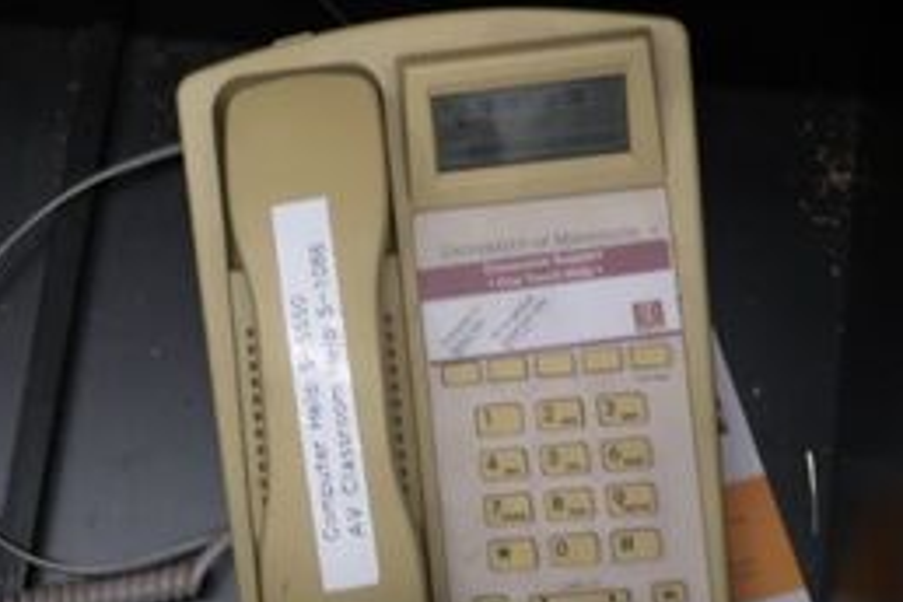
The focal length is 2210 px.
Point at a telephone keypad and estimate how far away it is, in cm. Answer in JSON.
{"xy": [586, 519], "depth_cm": 66.5}
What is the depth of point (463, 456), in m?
0.671
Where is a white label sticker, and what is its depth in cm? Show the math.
Pixel: (323, 393)
Opposite edges: (299, 201), (351, 589)
Apparent span = sqrt((351 - 299)^2 + (589 - 201)^2) = 391 px
Real span ≈ 11.8 cm
Distance = focal length * real span / apparent span = 2210 * 11.8 / 391 = 66.7 cm
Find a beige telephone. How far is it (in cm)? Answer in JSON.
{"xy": [467, 383], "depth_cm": 67.1}
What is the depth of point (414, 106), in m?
0.673
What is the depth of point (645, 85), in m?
0.657
